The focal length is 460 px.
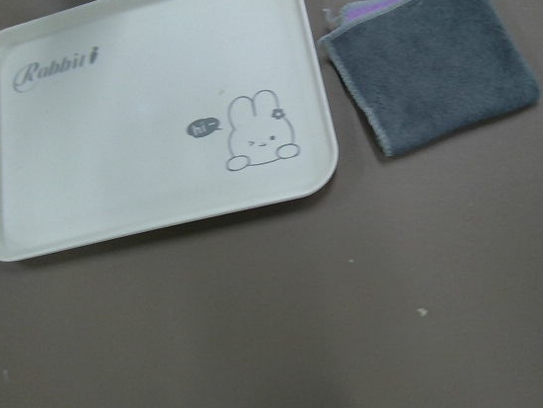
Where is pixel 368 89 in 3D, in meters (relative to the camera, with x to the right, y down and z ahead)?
(0.074, -0.088, 0.347)

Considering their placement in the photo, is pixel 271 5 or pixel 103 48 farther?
pixel 103 48

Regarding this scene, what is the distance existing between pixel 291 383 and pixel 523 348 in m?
0.156

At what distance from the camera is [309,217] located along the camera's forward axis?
34.3 centimetres

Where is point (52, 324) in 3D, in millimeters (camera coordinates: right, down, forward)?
(-173, 96, 367)

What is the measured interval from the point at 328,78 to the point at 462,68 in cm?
10.1

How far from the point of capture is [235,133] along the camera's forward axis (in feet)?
1.216

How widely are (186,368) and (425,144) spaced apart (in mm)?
242

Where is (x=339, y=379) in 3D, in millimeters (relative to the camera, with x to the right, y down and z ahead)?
(47, 121, 312)

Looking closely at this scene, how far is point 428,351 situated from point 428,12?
0.253 metres

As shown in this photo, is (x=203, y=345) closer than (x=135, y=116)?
Yes

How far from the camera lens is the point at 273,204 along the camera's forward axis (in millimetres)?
352

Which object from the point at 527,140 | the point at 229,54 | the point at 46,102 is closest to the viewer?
the point at 527,140

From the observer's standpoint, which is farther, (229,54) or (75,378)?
(229,54)

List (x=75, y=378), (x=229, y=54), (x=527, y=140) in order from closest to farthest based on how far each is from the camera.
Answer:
(x=527, y=140), (x=75, y=378), (x=229, y=54)

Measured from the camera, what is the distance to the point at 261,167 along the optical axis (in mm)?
359

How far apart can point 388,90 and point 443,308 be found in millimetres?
164

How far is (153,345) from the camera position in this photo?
0.346m

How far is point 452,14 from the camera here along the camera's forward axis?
34.6 cm

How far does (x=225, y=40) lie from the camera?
0.394 meters

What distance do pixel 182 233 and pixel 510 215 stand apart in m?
0.243

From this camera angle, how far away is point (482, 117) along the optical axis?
32.3 cm

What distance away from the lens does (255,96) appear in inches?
14.76
